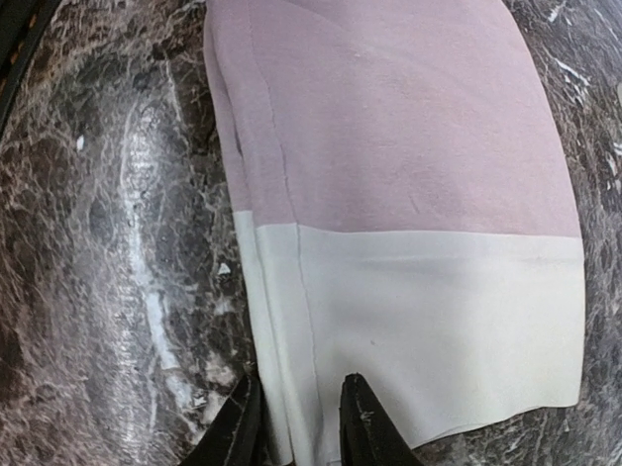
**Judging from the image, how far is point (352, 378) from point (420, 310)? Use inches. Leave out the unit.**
1.3

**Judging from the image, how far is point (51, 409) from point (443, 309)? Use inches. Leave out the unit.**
5.4

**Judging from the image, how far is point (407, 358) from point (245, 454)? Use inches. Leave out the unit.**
2.4

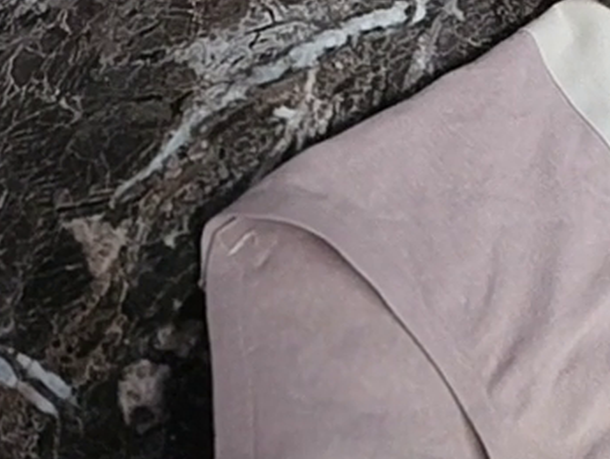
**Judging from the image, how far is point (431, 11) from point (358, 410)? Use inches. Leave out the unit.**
4.3

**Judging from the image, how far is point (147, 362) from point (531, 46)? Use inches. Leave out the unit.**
5.4

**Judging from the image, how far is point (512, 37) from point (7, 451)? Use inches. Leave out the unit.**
6.8

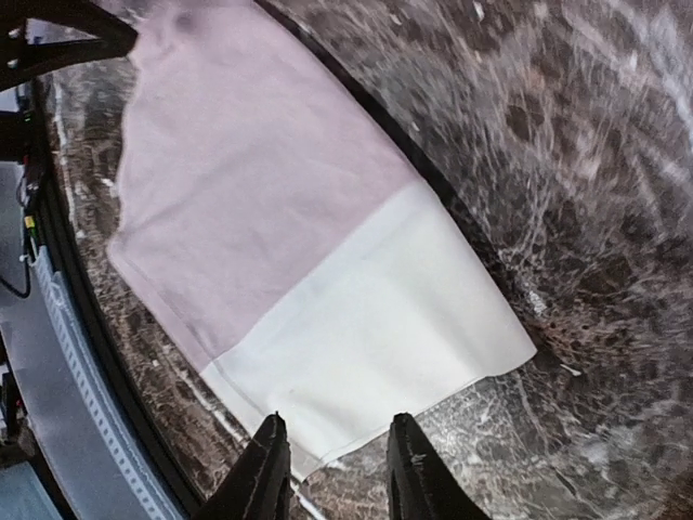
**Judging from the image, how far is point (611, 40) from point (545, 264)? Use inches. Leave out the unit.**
3.5

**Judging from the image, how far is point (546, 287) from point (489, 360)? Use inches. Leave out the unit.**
1.3

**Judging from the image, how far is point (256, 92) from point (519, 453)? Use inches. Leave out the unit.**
8.0

